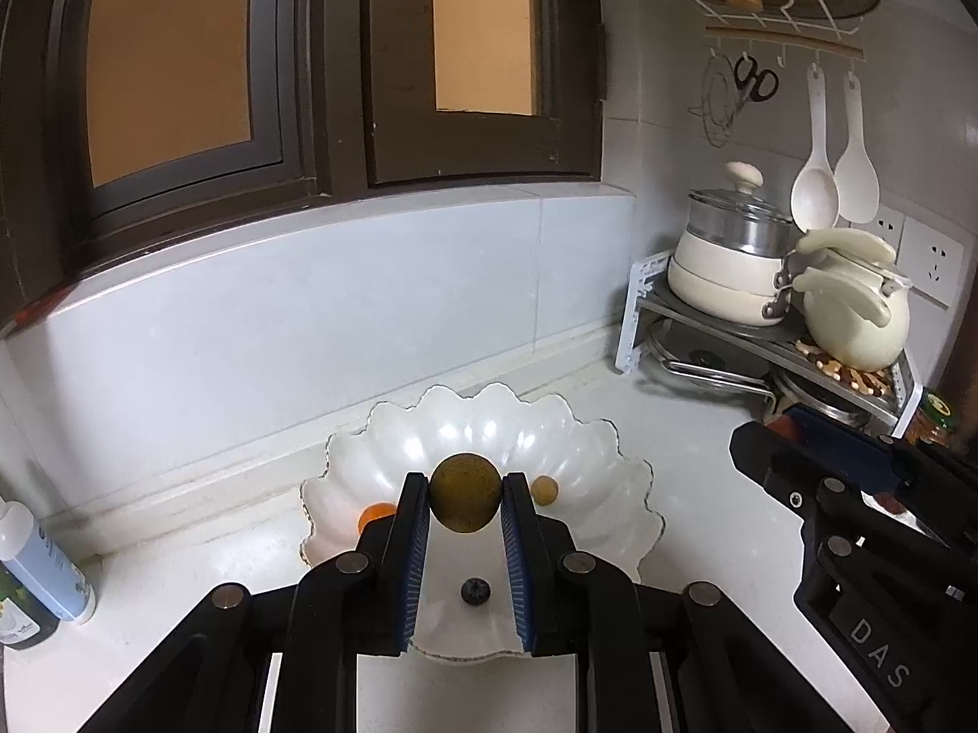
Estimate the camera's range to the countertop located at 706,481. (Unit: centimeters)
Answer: 39.0
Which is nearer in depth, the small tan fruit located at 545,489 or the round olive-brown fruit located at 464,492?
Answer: round olive-brown fruit
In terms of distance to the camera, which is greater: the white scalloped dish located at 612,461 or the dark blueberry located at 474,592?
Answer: white scalloped dish
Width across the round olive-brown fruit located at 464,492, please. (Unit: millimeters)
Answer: 20
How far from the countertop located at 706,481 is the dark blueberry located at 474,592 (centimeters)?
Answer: 28.4
